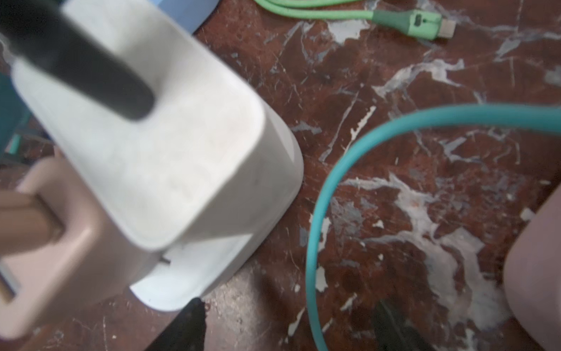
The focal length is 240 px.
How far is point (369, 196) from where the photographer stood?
116mm

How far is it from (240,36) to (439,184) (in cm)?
13.4

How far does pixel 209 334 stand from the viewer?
0.126m

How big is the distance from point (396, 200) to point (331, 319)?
2.41 inches

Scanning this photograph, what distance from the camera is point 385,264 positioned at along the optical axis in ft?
0.364

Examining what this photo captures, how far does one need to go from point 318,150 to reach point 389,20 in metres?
0.071

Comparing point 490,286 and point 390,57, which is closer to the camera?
point 490,286

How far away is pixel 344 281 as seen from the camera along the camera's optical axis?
114 millimetres

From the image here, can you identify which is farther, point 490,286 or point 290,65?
point 290,65

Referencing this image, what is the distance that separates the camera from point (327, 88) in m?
0.128

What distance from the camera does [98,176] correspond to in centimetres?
4.4

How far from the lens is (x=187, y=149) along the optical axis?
4.2 cm

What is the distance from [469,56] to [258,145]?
13.0 cm

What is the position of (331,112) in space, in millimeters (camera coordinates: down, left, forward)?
(-31, -27, 126)

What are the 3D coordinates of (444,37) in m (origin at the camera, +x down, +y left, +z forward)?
(-0.065, -0.082, 0.117)

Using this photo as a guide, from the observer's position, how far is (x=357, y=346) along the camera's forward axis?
0.359 feet

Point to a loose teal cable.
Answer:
[313,253]
